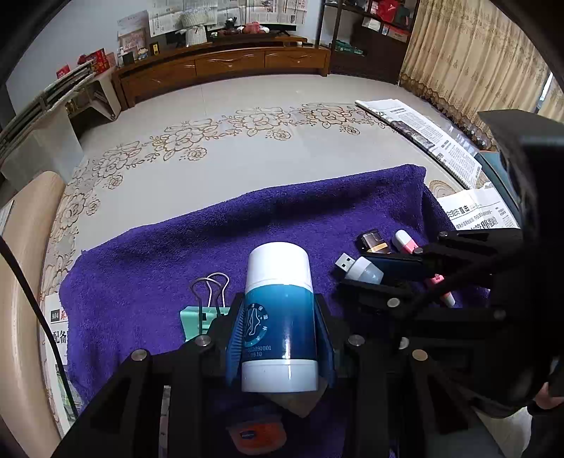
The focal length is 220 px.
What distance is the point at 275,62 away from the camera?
52.27 inches

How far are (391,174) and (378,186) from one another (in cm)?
1.9

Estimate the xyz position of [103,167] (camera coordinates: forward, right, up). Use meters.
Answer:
(0.228, -0.261, 0.116)

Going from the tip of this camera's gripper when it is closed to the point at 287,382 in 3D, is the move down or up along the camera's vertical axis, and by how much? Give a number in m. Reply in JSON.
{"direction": "down", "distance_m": 0.019}

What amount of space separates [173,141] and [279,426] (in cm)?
32.6

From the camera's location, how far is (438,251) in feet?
0.380

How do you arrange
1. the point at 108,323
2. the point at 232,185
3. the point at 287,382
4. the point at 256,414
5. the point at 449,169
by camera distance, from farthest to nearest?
the point at 449,169 > the point at 232,185 > the point at 108,323 > the point at 256,414 > the point at 287,382

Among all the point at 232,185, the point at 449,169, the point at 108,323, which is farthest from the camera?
the point at 449,169

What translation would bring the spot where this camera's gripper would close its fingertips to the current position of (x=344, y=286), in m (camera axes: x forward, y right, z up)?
(0.008, 0.044, 0.007)

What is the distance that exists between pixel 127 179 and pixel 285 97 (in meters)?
1.362

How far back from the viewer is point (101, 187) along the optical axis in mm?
208

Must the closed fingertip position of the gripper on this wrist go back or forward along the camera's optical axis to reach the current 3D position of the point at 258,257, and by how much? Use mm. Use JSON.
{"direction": "back", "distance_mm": 20}

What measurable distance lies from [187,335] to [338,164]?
0.758 ft

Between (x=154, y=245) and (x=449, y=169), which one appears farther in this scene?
(x=449, y=169)

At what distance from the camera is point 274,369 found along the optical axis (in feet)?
0.246

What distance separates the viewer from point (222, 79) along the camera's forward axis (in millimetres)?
1337

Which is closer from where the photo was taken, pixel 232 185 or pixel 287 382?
pixel 287 382

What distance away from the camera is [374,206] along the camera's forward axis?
194mm

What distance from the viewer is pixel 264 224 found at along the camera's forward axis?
17.1 cm

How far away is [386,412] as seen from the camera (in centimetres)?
4.1

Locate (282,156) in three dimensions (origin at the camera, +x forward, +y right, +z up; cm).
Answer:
(23.7, 0.4, 10.2)

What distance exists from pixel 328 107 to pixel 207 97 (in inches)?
51.47

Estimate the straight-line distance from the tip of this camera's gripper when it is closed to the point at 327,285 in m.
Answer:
0.046

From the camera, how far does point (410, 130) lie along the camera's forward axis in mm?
301

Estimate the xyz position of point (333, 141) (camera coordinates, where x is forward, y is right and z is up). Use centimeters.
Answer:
(26.0, 7.3, 13.8)

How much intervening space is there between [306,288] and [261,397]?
75 millimetres

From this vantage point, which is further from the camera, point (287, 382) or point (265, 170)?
point (265, 170)
